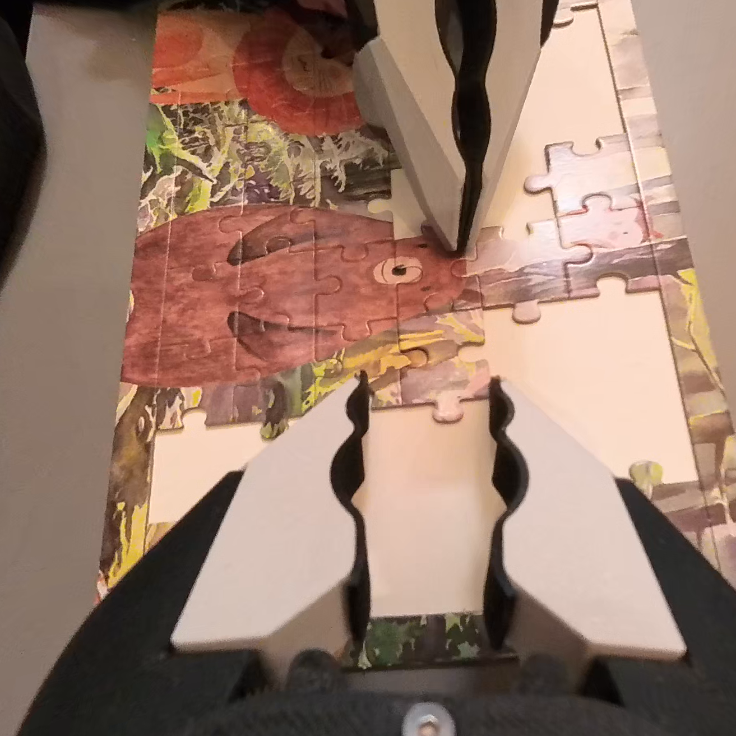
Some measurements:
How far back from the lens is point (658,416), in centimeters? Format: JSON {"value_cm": 13.6}
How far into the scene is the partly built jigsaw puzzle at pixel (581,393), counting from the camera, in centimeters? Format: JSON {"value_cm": 14.5}
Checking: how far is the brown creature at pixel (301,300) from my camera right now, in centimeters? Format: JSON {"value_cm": 18.4}
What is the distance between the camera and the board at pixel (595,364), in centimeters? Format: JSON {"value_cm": 14.8}
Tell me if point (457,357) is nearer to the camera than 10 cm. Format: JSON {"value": false}
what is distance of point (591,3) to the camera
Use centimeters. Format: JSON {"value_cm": 20.3}
